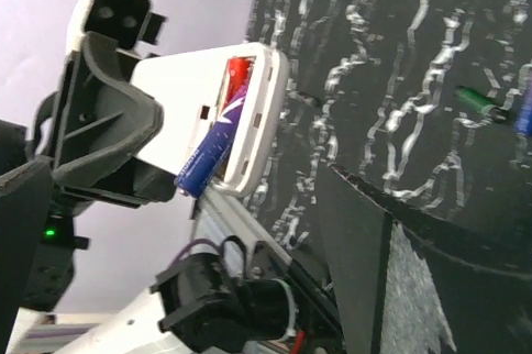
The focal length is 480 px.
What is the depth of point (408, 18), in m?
0.425
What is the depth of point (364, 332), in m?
0.108
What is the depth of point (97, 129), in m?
0.255
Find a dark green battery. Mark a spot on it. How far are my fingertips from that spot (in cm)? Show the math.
Where the fingertips would meet: at (180, 173), depth: about 14.9 cm
Dark green battery: at (474, 100), depth: about 34.5 cm
Ahead = object depth - fingertip depth = 34.5 - 14.9 = 19.6 cm
Right of the fingertips: about 20.4 cm
Down from the fingertips: about -3.0 cm
Total distance = sqrt(ahead^2 + right^2 + down^2) = sqrt(19.6^2 + 20.4^2 + (-3.0)^2) = 28.4 cm
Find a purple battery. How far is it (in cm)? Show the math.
Position in the image: (192, 178)
Edge pixels: (183, 194), (243, 103)
Span in the image = sqrt((243 - 183)^2 + (194 - 103)^2) = 109 px
Physical span: about 3.7 cm
Distance = focal length * physical span / span in the image = 480 * 3.7 / 109 = 16.3 cm
